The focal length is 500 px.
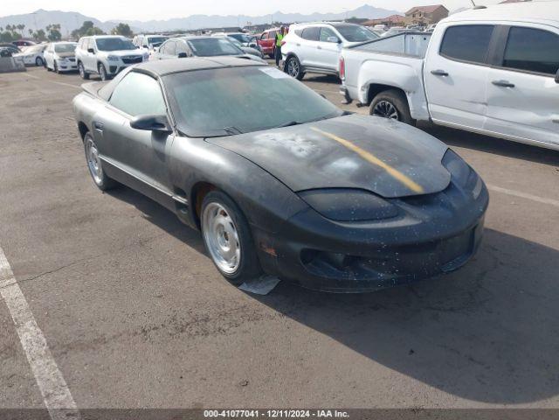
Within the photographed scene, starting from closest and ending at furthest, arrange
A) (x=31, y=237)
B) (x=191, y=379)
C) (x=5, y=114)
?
(x=191, y=379) < (x=31, y=237) < (x=5, y=114)

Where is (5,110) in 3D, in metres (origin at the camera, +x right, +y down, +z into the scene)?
(-7.15, -2.59, 13.16)

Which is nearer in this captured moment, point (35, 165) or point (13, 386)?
point (13, 386)

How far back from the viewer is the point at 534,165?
613cm

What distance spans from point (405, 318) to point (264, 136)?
5.42 feet

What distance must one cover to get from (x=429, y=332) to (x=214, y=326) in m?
1.35

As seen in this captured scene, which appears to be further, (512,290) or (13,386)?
(512,290)

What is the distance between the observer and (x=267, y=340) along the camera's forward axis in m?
3.10

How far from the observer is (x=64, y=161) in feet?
24.4

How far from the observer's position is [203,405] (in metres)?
2.62

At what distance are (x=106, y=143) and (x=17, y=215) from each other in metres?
1.28

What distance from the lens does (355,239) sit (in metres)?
2.94

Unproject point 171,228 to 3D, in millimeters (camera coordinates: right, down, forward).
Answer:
(-1026, 179, 4797)

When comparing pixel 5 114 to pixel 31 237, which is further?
pixel 5 114

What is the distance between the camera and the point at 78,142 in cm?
873

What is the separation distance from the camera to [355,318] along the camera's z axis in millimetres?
3285

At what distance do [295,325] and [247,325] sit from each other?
31cm

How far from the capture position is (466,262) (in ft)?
10.7

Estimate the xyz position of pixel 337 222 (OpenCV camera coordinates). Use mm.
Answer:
(344, 75, 2986)

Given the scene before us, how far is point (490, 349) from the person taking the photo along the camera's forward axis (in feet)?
9.57

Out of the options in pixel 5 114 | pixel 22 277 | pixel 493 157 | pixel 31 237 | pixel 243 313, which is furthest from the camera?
pixel 5 114

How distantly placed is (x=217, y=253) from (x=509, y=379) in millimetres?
2119

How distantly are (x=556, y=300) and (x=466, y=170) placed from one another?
3.50ft
